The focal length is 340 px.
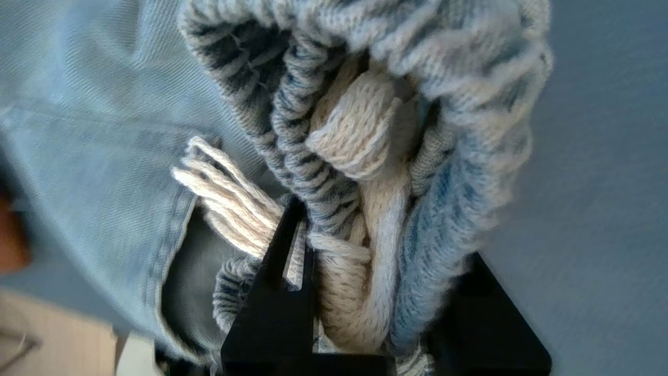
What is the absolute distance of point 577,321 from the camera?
0.189 m

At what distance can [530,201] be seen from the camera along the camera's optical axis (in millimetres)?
172

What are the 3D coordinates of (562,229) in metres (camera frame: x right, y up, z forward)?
(0.118, -0.021, 0.174)

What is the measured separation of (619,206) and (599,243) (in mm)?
21

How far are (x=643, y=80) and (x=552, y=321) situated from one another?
133 mm

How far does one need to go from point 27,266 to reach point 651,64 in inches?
18.42

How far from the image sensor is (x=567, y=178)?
167 millimetres

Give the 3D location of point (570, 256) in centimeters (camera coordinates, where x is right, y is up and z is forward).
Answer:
(12.5, -3.6, 17.7)

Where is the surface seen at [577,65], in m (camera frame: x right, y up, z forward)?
(0.110, 0.056, 0.151)

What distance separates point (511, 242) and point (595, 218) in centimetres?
4.2

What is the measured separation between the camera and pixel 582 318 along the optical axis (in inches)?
7.39

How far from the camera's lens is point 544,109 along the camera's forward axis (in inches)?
6.29

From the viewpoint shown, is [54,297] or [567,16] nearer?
[567,16]

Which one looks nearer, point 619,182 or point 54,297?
point 619,182

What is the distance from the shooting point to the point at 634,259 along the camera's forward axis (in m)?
0.173

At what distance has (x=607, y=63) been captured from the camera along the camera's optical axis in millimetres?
148

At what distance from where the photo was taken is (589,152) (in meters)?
0.162

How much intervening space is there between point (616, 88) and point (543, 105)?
0.099 ft

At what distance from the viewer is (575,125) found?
15.9cm

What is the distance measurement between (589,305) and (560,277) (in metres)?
0.025
